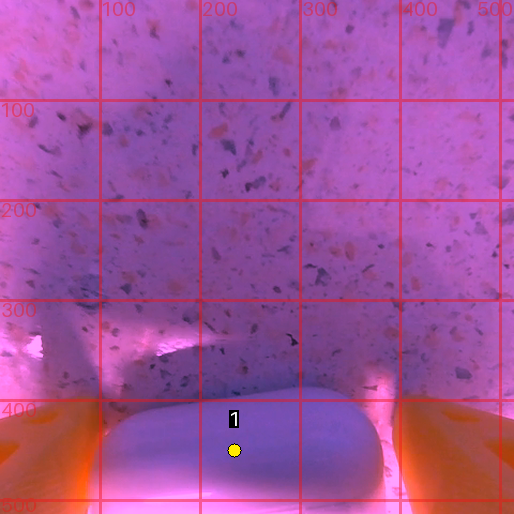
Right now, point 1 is 0.016m from the gripper tips.
